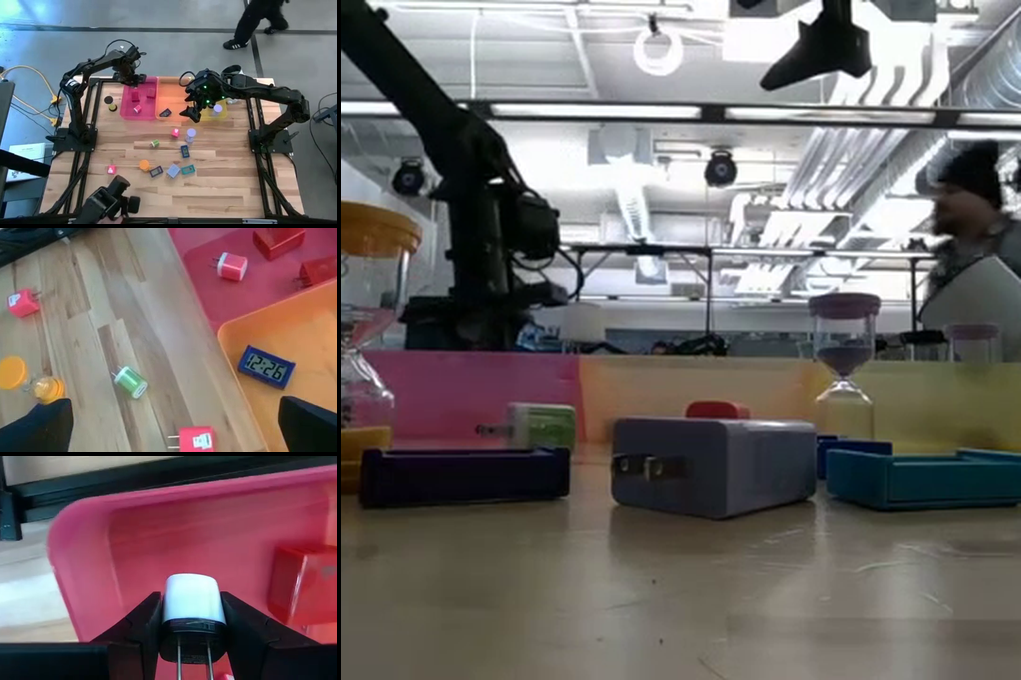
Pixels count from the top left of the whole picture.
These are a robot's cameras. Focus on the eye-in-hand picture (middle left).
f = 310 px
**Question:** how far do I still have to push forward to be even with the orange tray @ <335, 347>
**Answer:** 10.3 inches

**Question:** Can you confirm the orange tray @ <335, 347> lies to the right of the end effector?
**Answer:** yes

